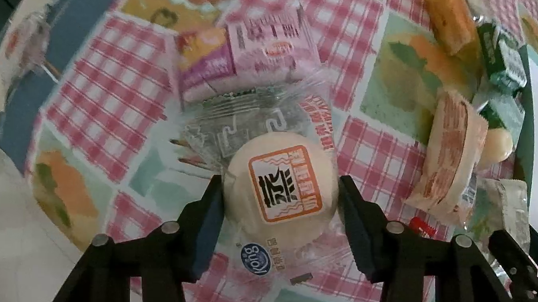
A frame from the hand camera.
If a person carried the pink snack packet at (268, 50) to the orange label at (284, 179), would they be moving it farther from the camera or closer to the camera?
A. farther B. closer
B
Looking from the orange label in the image, is the pink snack packet up or down?
A. up B. down
A
Is the orange label thinner than 5.6cm across?
A. No B. Yes
B
